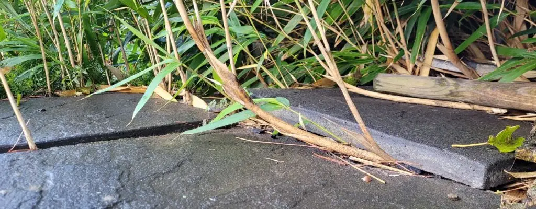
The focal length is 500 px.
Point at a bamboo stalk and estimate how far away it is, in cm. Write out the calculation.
Pixel: (422, 100)
Opposite edges: (330, 78), (505, 112)
Size in pixels = √((505 - 330)² + (112 - 78)²) = 178 px
Real size ≈ 40.0 cm
Depth = focal length · real size / size in pixels = 500 · 40.0 / 178 = 112.4 cm
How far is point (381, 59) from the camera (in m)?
1.401
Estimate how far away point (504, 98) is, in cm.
96.9
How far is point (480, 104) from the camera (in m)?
1.032
